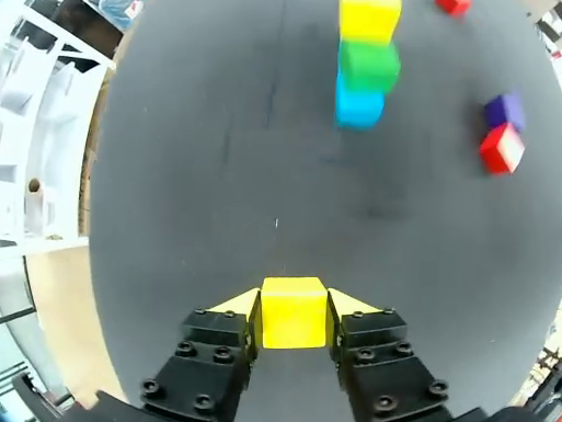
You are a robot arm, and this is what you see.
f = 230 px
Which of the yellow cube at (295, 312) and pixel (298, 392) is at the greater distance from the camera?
pixel (298, 392)

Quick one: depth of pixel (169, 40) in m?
0.186

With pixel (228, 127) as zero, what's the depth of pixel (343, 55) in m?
-0.060

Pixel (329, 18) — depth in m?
0.162

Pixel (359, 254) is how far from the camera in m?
0.168

